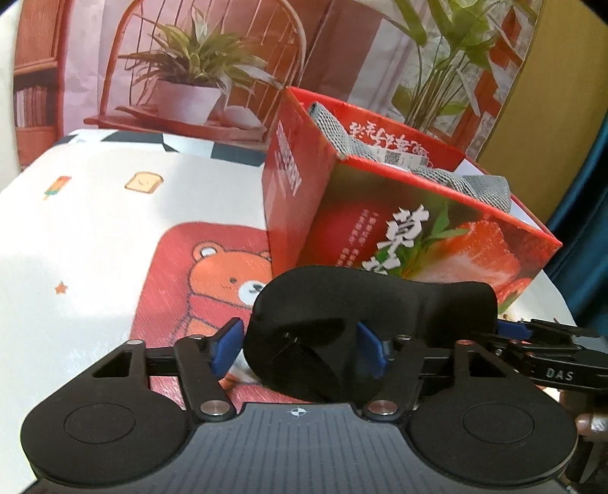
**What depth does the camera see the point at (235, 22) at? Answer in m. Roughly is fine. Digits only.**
0.40

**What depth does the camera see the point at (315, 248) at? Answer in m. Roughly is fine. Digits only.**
0.17

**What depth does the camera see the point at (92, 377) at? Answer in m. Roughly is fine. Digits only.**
0.06

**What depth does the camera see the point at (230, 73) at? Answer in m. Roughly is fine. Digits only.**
0.47

